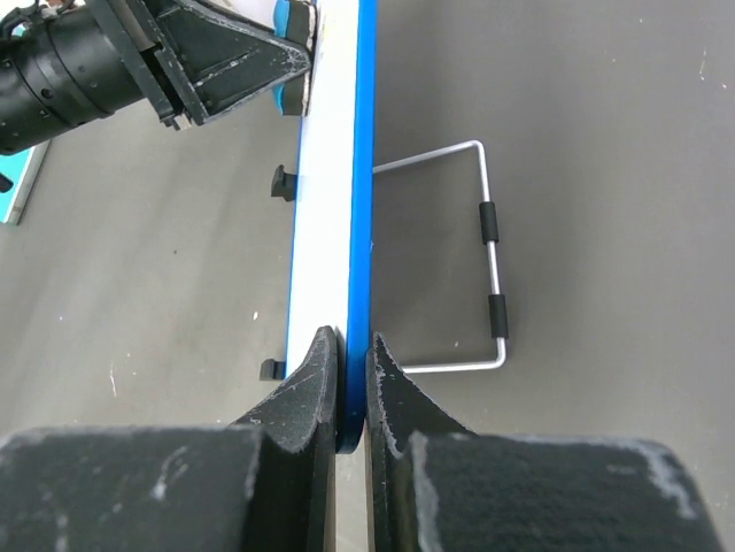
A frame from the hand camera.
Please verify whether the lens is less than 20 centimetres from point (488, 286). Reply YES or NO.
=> NO
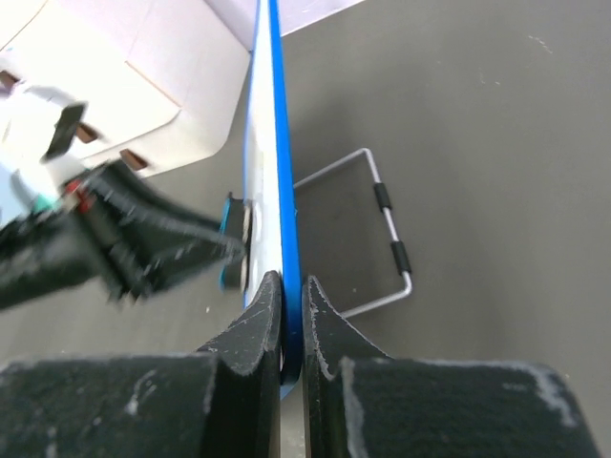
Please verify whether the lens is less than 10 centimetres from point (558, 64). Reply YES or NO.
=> NO
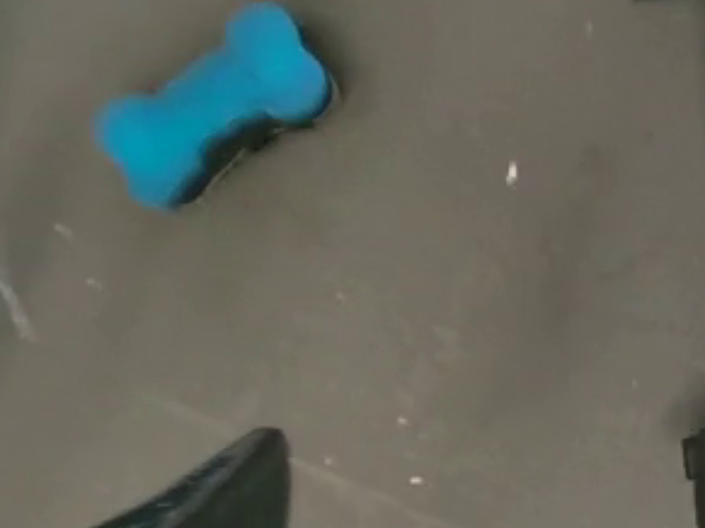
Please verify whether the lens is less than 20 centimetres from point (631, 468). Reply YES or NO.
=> NO
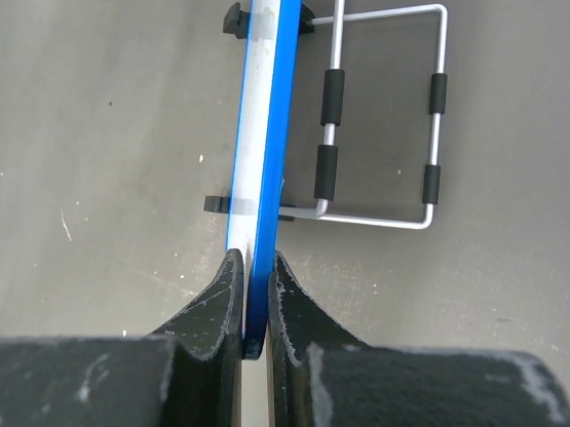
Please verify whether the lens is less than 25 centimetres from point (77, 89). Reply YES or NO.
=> NO
